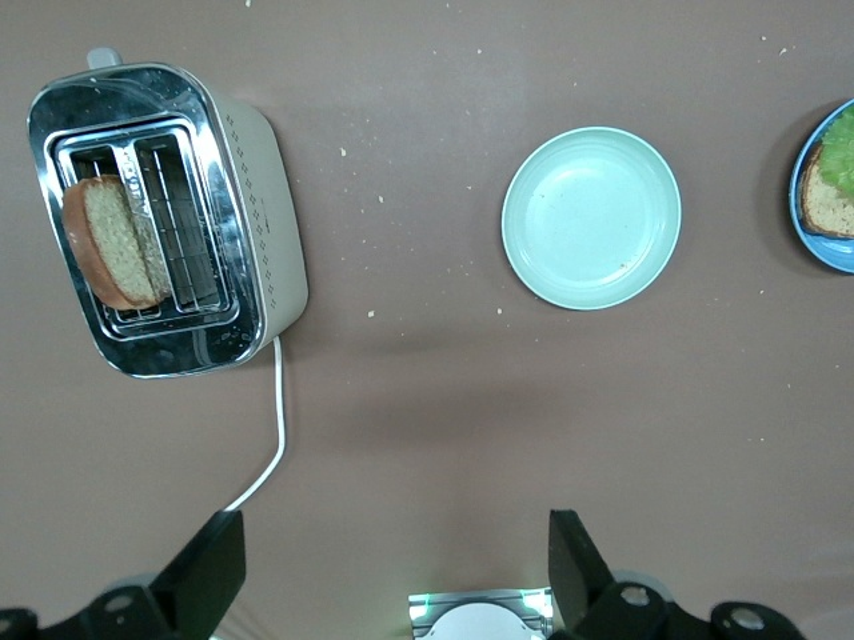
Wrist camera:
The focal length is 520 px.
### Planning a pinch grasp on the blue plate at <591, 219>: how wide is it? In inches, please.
~7.8 inches

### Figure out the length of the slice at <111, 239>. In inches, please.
~4.0 inches

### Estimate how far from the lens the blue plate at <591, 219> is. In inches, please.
~23.0 inches

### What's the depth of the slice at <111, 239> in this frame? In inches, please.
~15.3 inches

